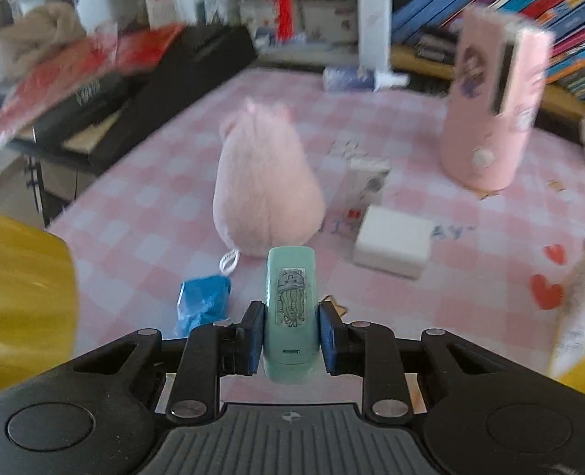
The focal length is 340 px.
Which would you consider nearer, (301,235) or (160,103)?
(301,235)

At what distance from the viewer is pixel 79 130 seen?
407 millimetres

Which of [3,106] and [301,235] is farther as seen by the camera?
[3,106]

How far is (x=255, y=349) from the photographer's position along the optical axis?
100mm

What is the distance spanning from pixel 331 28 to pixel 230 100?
285 millimetres

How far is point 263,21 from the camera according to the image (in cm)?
60.6

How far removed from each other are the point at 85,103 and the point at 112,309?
12.78 inches

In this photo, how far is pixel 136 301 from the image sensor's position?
0.783ft

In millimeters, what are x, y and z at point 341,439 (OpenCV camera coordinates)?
(8, 34, 51)

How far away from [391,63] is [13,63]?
948 millimetres

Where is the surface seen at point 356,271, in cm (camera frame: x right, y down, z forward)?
(4.6, 2.5, 24.6)

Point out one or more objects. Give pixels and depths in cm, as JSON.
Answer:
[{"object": "small carton", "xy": [363, 179], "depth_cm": 24.5}, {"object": "mint-green stapler-like case", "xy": [289, 313], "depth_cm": 11.9}, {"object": "white block", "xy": [392, 239], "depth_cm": 23.1}, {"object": "pink plush toy", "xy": [262, 194], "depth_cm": 21.5}, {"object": "blue wrapper", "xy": [203, 304], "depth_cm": 21.2}]

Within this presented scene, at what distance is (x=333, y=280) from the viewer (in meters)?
0.24

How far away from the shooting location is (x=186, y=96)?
0.44 m

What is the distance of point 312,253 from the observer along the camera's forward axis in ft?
0.45

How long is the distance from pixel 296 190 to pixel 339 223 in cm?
7.1

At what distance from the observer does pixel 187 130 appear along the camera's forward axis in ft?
1.32

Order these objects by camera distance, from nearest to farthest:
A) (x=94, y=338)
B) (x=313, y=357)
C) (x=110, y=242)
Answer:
(x=313, y=357)
(x=94, y=338)
(x=110, y=242)
